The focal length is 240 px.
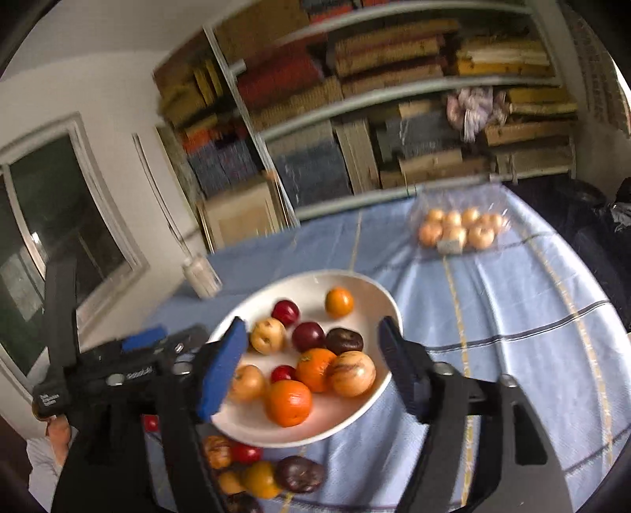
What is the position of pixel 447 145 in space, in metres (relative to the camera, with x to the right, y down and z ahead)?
(0.681, -0.579, 0.986)

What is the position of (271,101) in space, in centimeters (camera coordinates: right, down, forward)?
(-21.1, -82.3, 105.6)

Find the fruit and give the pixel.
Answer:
(351, 373)

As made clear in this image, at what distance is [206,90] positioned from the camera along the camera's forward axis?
1187mm

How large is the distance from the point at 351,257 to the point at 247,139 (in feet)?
4.121

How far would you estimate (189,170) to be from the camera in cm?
152.3

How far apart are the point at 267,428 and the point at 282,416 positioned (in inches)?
1.50

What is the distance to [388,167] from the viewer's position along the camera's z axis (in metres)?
1.245

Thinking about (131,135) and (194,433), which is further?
(131,135)

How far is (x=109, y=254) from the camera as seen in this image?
3.550 feet

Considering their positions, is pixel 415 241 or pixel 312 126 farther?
pixel 312 126

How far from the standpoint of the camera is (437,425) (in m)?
0.049

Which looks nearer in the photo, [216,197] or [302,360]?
[302,360]

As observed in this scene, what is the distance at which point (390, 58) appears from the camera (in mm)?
797

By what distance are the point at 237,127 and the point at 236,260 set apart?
4.426ft

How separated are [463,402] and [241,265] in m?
0.576

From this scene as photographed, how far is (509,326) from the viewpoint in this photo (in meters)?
0.191

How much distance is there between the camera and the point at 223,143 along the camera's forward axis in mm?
1473
